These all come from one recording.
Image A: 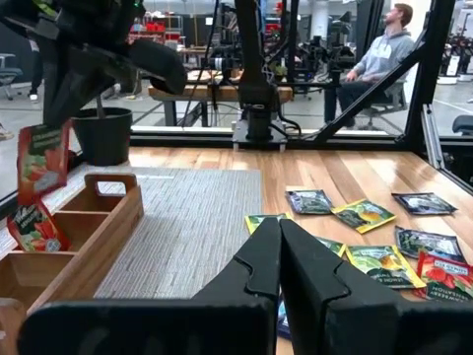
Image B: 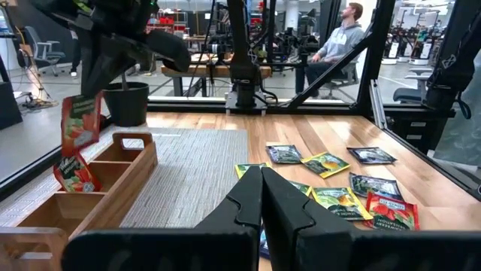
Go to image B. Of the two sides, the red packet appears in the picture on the right.
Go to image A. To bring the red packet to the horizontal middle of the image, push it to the left.
